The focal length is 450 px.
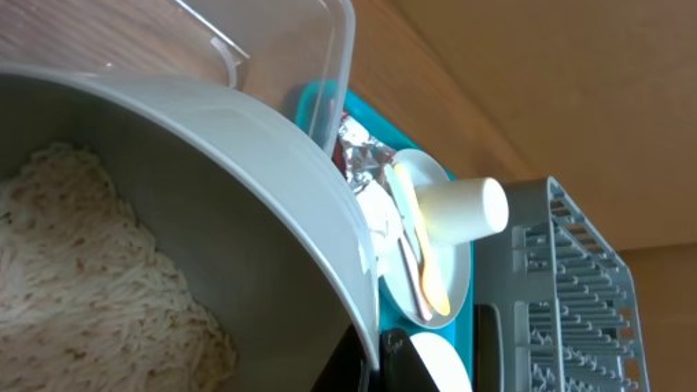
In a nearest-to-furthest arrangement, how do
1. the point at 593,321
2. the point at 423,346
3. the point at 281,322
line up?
1. the point at 281,322
2. the point at 423,346
3. the point at 593,321

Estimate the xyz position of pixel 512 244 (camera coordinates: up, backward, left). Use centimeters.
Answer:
(-6.2, -55.5, -20.9)

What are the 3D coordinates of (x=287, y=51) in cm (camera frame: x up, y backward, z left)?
(10.6, -32.8, 4.4)

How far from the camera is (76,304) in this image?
0.420ft

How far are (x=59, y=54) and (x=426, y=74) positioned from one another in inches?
16.92

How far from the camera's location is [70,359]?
0.417ft

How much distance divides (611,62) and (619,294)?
1.669 ft

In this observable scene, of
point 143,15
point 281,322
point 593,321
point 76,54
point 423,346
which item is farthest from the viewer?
point 593,321

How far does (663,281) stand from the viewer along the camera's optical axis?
1055 millimetres

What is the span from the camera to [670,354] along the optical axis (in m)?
0.990

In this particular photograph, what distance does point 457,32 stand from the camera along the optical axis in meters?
0.574

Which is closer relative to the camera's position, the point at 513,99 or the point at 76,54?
the point at 76,54

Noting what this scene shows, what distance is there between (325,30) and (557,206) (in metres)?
0.474

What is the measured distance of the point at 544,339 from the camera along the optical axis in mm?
492

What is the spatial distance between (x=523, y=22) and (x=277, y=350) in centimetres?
53.8

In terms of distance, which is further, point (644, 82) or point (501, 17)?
point (644, 82)

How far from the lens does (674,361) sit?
97.9cm

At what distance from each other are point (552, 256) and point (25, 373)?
51.7 cm

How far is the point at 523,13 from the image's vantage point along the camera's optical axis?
52.9 centimetres

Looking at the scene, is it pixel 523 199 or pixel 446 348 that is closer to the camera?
pixel 446 348

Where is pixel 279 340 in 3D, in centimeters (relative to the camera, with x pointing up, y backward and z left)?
(-4.5, -14.0, 2.1)

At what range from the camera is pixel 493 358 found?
0.515m

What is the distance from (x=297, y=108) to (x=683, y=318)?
1.136 metres
